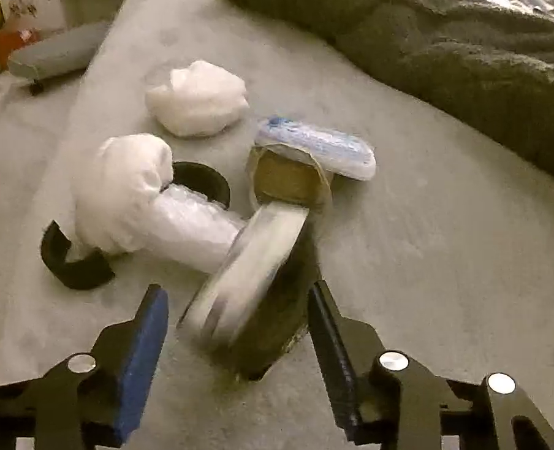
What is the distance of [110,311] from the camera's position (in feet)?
0.595

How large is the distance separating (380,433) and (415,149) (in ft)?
0.815

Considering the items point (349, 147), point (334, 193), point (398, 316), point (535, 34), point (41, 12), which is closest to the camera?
point (398, 316)

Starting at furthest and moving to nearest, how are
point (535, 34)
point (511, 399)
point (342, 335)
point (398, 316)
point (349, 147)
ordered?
point (535, 34) > point (349, 147) > point (398, 316) > point (342, 335) > point (511, 399)

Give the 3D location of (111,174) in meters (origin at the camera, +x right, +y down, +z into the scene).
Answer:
(-0.083, -0.025, 0.176)

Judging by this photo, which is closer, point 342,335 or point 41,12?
point 342,335

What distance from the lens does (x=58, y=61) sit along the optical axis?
107.9 cm

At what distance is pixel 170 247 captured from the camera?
18.7 centimetres

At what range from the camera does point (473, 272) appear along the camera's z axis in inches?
8.12

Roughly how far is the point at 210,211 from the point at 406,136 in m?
0.182

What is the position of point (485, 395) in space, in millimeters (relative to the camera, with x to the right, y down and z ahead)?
(46, 38, 67)

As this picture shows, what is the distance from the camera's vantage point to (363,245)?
21.7 centimetres

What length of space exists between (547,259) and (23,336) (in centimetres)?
33.3

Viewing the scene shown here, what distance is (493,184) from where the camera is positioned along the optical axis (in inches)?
10.05

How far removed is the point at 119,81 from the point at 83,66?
1.075 meters

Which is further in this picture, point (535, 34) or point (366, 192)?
point (535, 34)

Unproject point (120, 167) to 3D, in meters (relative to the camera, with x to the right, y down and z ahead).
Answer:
(-0.078, -0.028, 0.176)

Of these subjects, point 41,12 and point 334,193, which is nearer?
point 334,193

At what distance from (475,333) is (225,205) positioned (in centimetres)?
15.9

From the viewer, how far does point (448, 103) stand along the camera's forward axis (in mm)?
304

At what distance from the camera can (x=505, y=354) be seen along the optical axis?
0.172 m

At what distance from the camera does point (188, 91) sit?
0.851ft

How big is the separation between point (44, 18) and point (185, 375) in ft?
5.803
